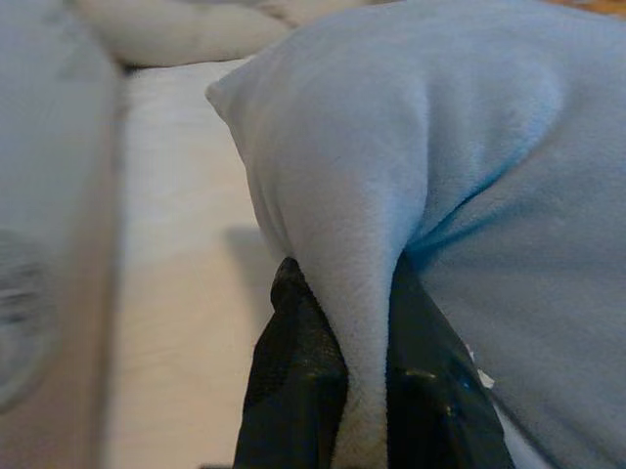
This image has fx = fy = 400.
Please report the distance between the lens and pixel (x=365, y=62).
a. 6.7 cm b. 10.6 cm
b. 10.6 cm
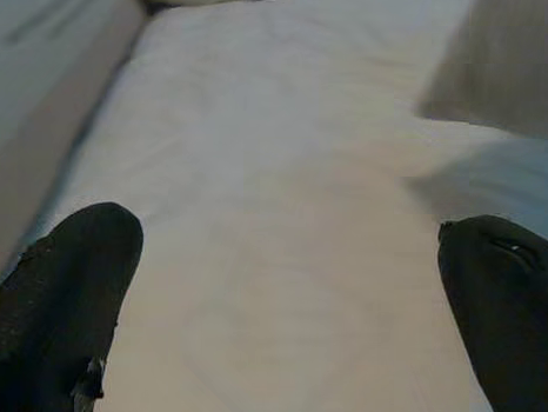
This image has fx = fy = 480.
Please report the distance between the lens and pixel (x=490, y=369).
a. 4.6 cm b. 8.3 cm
b. 8.3 cm
